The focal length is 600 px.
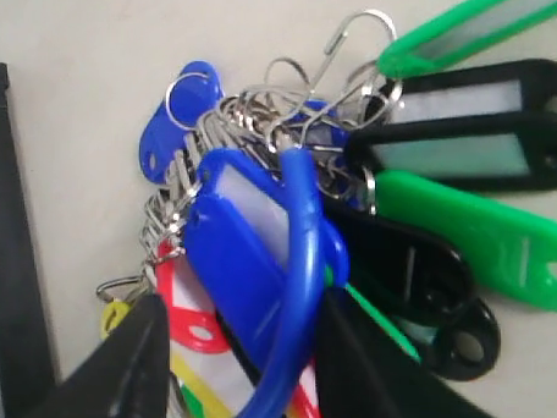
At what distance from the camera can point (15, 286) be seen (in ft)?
0.811

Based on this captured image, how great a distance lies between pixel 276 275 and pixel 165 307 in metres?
0.026

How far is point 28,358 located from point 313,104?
0.544ft

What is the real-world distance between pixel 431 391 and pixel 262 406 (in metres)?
0.049

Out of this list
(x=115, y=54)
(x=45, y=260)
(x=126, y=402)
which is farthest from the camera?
(x=45, y=260)

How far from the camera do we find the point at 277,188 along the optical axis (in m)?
0.134

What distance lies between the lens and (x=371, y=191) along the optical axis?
13.4cm

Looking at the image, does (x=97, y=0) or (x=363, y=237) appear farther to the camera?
(x=97, y=0)

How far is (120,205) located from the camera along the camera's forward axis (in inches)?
8.67

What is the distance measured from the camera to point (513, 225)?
115 mm

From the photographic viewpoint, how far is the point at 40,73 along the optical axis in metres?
0.259

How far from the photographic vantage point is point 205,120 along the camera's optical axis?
0.549 feet

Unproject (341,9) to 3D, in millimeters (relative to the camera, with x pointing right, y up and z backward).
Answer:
(16, 52, -155)

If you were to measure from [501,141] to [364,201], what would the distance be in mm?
31

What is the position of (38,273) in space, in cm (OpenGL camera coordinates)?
(-10.5, -2.8, -26.0)

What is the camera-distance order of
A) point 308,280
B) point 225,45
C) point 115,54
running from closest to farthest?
point 308,280, point 225,45, point 115,54

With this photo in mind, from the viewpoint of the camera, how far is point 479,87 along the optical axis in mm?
126

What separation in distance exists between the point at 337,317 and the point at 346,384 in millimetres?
14

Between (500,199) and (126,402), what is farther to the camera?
(500,199)

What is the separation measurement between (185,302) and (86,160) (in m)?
0.109

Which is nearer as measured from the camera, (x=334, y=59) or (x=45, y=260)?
(x=334, y=59)

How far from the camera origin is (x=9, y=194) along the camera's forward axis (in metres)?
0.259

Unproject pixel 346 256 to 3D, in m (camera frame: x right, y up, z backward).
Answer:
(0.014, -0.010, -0.125)
